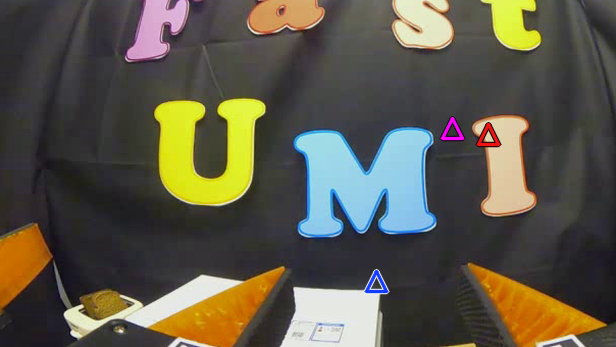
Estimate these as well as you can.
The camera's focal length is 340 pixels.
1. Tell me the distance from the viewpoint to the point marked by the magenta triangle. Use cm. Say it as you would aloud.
Seventy-two centimetres.
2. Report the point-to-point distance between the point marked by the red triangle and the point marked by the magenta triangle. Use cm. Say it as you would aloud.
Nine centimetres.
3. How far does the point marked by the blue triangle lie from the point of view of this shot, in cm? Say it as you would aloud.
Seventy-four centimetres.
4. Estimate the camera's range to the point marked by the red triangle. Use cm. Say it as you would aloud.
Seventy centimetres.
